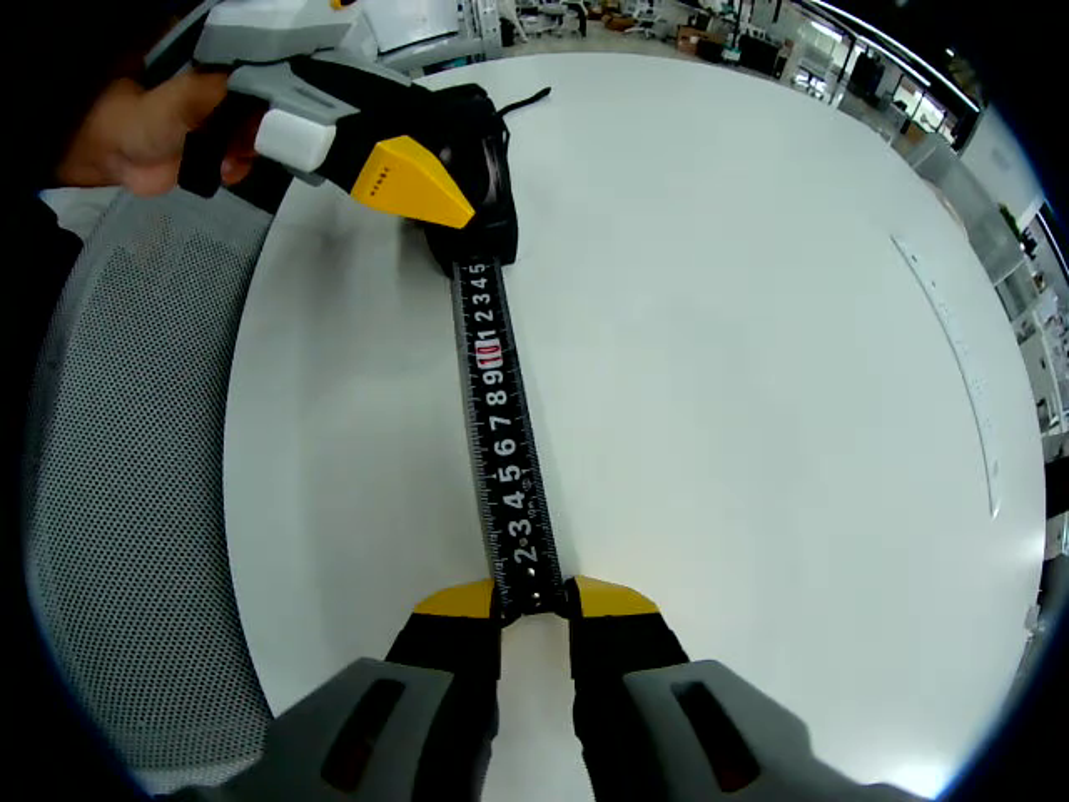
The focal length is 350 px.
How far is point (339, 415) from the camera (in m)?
0.153
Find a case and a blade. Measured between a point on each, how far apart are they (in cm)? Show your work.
Case: at (473, 192), depth ≈ 12.6 cm
Blade: at (501, 435), depth ≈ 12.6 cm
Offset in the image plane ≈ 10.2 cm
Depth offset = 12.6 - 12.6 = 0.0 cm
Distance = sqrt(offset in the image plane^2 + depth offset^2) = sqrt(10.2^2 + 0.0^2) = 10.2 cm
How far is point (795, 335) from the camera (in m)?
0.153
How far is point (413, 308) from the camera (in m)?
0.168
